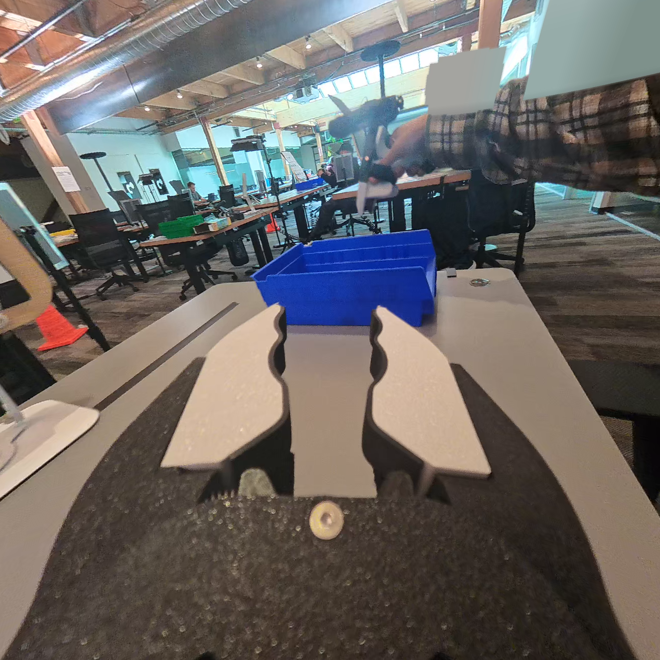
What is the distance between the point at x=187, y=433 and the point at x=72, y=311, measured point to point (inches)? 184.4 inches
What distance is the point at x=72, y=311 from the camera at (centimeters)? 347.9 centimeters
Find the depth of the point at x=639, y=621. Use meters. 0.147 meters
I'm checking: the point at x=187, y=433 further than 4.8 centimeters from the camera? yes
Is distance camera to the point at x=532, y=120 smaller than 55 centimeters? yes
